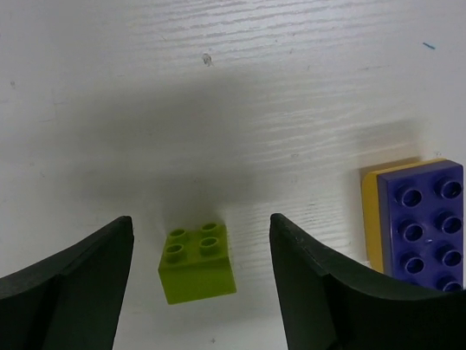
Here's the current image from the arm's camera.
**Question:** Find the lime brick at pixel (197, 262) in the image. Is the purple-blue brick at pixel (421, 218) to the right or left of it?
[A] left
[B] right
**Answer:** B

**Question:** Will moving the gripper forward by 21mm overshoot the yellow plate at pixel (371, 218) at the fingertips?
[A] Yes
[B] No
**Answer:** A

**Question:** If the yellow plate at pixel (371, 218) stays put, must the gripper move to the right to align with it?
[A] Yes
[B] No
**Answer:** A

